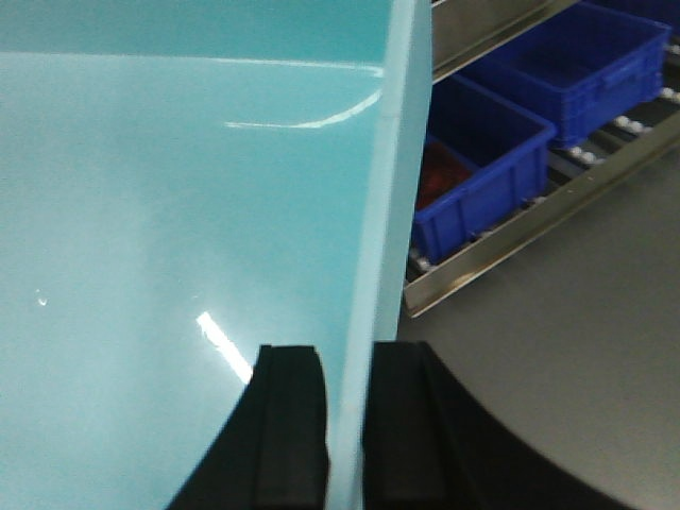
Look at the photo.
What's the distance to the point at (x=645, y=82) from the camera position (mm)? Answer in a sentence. From where the picture was taken, the point at (x=645, y=82) is about 1426 mm away.
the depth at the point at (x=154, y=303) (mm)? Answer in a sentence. From where the picture was taken, the point at (x=154, y=303) is about 213 mm away.
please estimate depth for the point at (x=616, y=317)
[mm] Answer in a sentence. Looking through the camera, the point at (x=616, y=317) is about 1078 mm away.
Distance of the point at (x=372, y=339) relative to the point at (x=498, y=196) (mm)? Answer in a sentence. The straight-line distance between the point at (x=498, y=196) and the point at (x=372, y=339) is 1194 mm.
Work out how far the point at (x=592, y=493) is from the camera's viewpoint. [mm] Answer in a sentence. The camera is separated from the point at (x=592, y=493) by 66 mm.
